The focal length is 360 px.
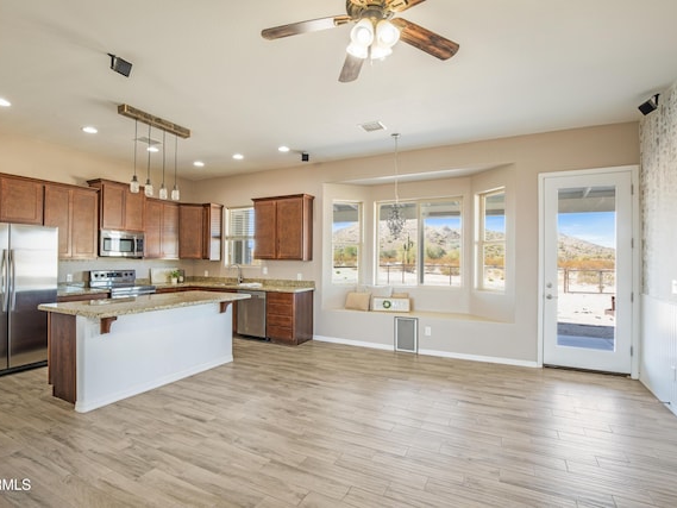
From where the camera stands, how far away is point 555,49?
8.88 ft

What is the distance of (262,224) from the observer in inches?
242

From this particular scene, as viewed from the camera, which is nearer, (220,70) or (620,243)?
(220,70)

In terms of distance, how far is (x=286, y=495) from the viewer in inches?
80.3

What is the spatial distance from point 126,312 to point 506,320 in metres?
4.43

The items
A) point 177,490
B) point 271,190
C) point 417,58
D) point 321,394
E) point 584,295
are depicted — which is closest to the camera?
point 177,490

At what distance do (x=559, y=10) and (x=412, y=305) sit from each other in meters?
4.21

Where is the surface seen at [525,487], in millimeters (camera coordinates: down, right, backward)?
(1391, 1111, -2165)

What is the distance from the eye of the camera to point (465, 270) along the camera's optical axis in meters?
5.52

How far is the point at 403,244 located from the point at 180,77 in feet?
13.5

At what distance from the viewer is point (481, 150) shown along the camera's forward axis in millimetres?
4826

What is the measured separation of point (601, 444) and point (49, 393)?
483 centimetres

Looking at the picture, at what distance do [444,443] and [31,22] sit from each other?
13.6 ft

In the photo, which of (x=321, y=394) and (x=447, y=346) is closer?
(x=321, y=394)

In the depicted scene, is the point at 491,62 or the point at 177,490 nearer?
the point at 177,490

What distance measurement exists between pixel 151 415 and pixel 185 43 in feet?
9.84

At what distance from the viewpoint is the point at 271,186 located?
638 cm

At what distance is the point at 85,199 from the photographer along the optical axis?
4.97m

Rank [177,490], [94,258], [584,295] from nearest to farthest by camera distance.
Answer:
[177,490], [584,295], [94,258]

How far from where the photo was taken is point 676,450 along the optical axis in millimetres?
2630

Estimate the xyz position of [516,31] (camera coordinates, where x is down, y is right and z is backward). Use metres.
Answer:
(-1.53, 1.22, -2.50)

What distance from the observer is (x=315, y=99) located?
138 inches

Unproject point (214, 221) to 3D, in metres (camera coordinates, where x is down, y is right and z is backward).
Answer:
(-0.61, -2.36, -6.70)
